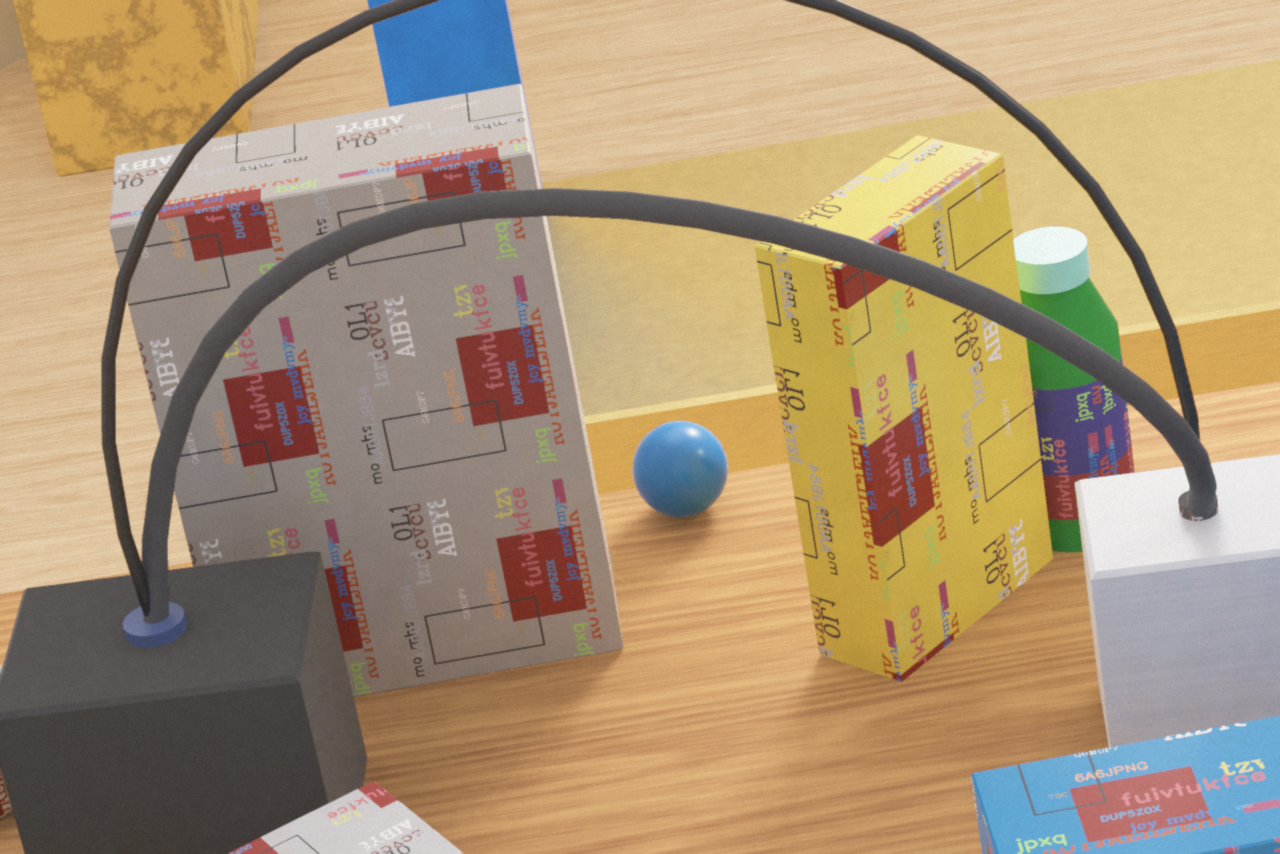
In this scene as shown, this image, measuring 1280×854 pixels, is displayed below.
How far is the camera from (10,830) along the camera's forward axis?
1.500 metres

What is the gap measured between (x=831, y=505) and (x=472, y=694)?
0.547 feet

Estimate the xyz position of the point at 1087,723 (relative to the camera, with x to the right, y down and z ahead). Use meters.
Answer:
(0.164, 0.109, 1.450)

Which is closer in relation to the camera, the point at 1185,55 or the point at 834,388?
the point at 834,388

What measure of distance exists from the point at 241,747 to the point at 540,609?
175 millimetres

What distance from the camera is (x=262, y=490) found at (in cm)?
149.5

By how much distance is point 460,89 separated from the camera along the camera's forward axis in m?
2.998

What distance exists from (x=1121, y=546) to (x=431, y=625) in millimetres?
292

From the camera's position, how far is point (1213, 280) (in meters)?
2.817

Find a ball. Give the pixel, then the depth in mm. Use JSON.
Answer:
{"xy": [680, 469], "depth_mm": 1599}

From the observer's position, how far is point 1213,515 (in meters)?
1.388

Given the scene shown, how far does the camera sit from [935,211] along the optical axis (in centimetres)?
144.0

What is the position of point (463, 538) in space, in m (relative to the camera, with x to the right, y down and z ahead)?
(-0.067, 0.043, 1.513)

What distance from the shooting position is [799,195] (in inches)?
119.62

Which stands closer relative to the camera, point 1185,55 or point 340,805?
point 340,805

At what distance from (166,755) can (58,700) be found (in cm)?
4.3

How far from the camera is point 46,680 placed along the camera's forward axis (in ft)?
4.609

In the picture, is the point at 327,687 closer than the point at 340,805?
No
